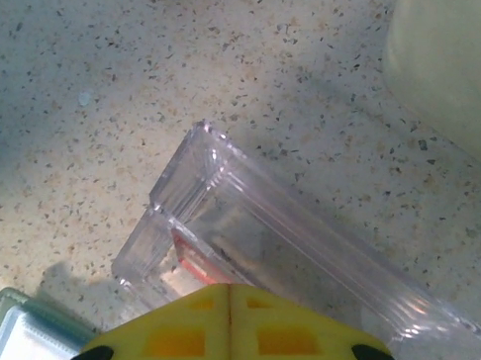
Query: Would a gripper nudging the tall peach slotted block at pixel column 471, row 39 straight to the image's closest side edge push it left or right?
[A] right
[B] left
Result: A
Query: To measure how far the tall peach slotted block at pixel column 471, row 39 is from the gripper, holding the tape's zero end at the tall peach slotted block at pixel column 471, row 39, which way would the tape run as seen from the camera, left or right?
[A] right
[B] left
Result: B
